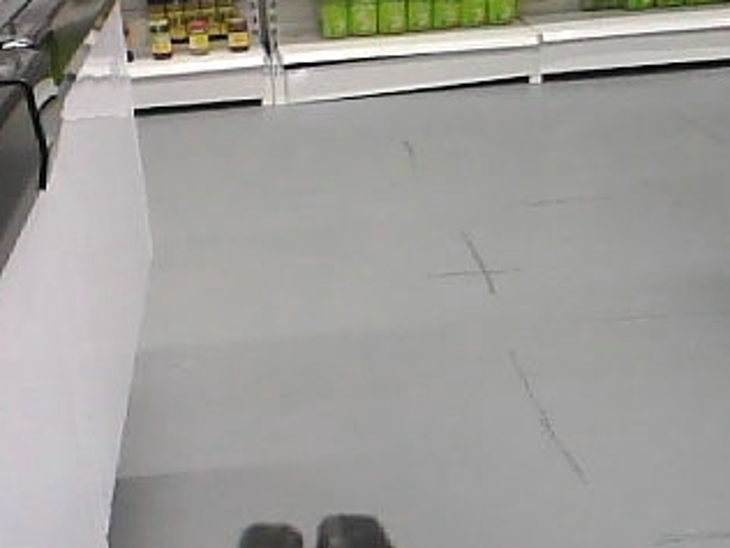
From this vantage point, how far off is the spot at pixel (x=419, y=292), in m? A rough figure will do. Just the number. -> 2.4
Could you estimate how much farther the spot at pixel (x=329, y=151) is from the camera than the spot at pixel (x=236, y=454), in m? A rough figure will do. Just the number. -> 1.5
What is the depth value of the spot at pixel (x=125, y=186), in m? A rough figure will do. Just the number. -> 1.6
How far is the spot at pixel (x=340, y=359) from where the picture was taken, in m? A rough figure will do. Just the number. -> 2.2
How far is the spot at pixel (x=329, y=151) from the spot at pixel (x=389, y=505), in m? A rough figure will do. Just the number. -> 1.8
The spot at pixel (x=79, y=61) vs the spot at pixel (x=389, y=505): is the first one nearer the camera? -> Yes
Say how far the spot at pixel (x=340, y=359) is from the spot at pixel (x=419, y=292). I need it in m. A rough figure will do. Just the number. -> 0.3
